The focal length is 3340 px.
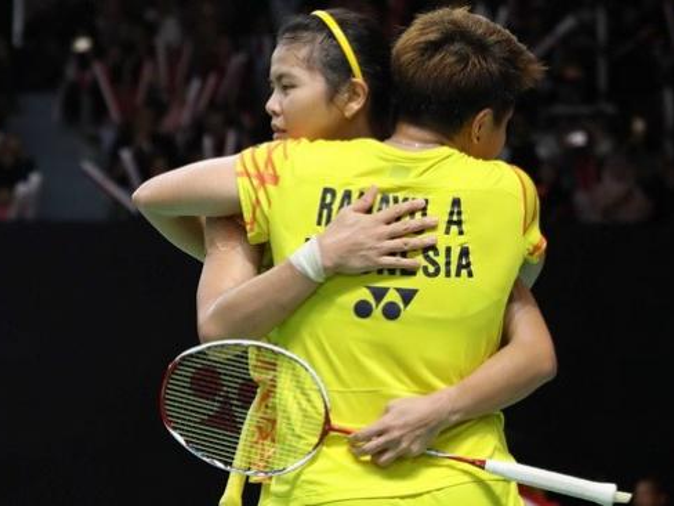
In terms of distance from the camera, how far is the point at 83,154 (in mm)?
22995

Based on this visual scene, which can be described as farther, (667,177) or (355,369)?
(667,177)

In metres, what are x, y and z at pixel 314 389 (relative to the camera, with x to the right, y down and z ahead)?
(-0.04, 0.24, 5.85)

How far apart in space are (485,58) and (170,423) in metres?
0.92

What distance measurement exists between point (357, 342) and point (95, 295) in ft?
32.9

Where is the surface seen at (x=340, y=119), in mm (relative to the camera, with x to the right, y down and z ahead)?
(6, -247, 6196)

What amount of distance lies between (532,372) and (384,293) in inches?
15.8

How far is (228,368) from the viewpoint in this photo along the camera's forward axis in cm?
609

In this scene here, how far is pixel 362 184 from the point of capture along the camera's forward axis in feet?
19.5

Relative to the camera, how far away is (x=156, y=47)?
2515cm

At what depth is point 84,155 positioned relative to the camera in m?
22.9

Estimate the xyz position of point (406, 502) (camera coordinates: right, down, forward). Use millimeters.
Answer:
(123, 438, 5875)

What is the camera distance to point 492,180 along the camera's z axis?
6001mm

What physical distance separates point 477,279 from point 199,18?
64.9 feet

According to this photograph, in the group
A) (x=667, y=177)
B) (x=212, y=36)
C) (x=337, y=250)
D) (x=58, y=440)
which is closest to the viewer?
(x=337, y=250)

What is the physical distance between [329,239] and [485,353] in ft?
1.49

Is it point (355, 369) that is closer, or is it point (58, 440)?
point (355, 369)

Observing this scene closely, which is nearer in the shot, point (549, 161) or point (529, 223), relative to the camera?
point (529, 223)

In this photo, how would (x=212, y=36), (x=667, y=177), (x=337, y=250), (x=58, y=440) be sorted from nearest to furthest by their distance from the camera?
(x=337, y=250) → (x=58, y=440) → (x=667, y=177) → (x=212, y=36)

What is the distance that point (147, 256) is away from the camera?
15925mm

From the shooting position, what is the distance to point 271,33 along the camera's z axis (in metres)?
25.8

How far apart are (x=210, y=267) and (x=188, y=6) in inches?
798

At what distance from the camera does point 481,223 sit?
594cm
